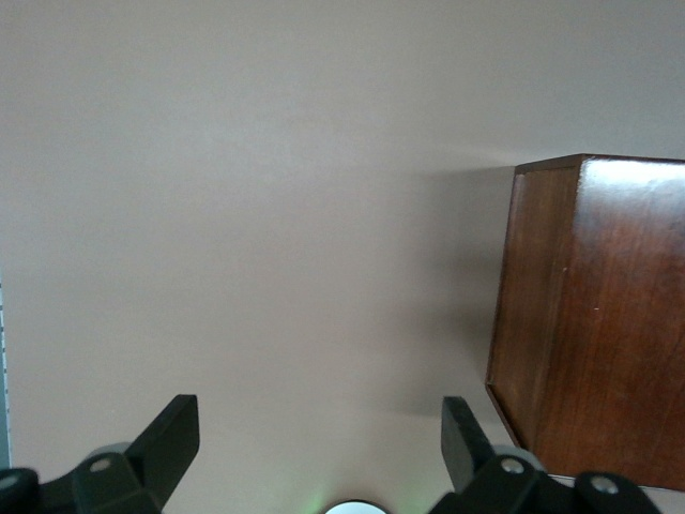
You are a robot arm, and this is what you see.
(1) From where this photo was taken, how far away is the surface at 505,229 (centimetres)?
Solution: 62.0
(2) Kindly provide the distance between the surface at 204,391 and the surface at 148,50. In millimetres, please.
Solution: 554
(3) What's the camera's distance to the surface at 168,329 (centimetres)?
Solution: 69.8
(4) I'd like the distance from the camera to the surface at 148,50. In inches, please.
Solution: 24.7
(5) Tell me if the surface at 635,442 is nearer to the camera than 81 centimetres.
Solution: Yes
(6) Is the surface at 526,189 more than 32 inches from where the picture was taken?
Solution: No
